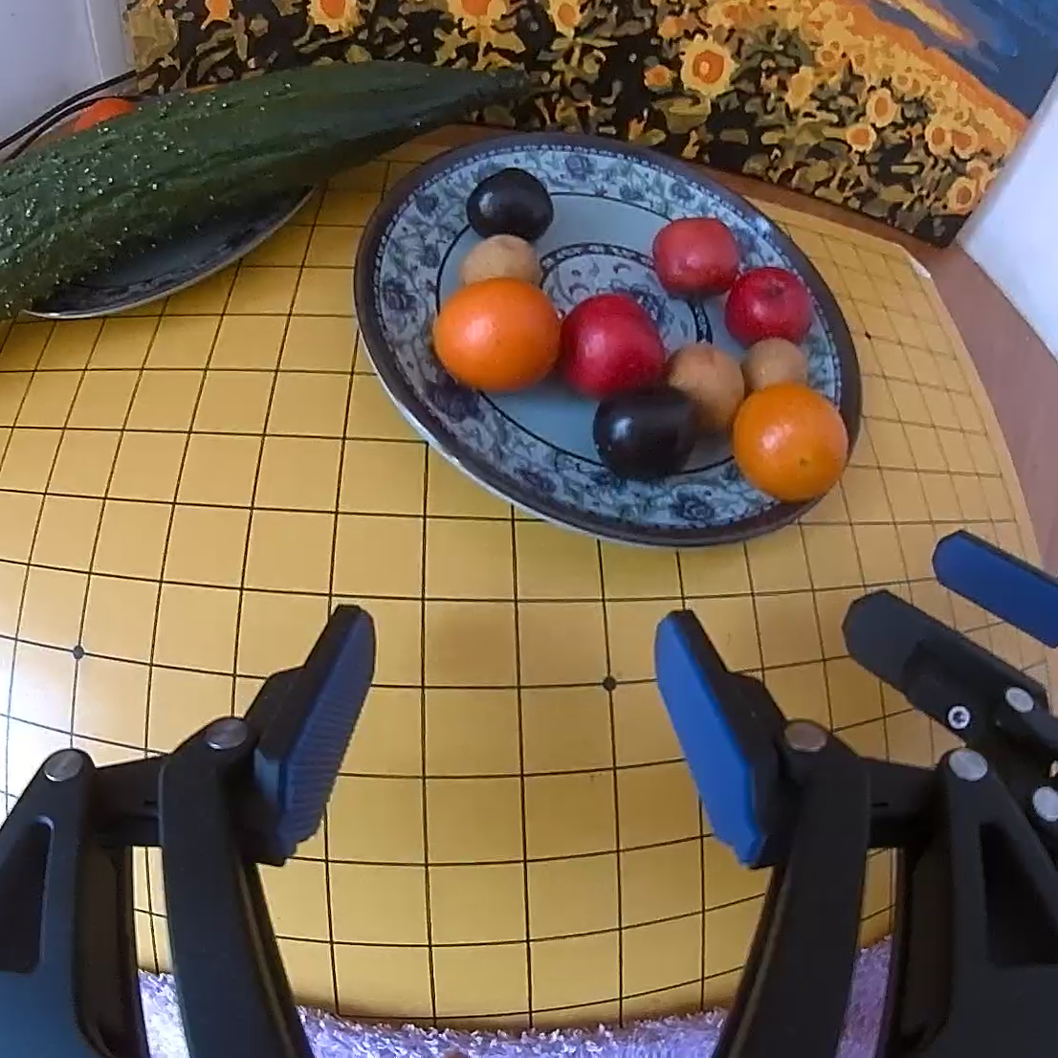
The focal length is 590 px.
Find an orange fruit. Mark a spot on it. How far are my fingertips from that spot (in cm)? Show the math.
Where the fingertips would meet: at (509, 618), depth ≈ 13.1 cm
Orange fruit: at (495, 330), depth ≈ 14.3 cm
Ahead = object depth - fingertip depth = 14.3 - 13.1 = 1.2 cm
Right of the fingertips ≈ -0.3 cm
Down from the fingertips ≈ -6.8 cm
Total distance = √(ahead² + right² + down²) = √(1.2² + (-0.3)² + (-6.8)²) = 6.9 cm
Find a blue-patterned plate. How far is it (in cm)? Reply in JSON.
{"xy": [527, 447], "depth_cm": 15.8}
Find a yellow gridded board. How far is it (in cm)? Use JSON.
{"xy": [150, 498], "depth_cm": 14.1}
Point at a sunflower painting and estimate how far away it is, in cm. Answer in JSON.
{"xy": [735, 6], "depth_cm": 18.7}
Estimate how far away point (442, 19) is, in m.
0.198
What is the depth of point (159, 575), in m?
0.133
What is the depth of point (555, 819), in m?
0.123
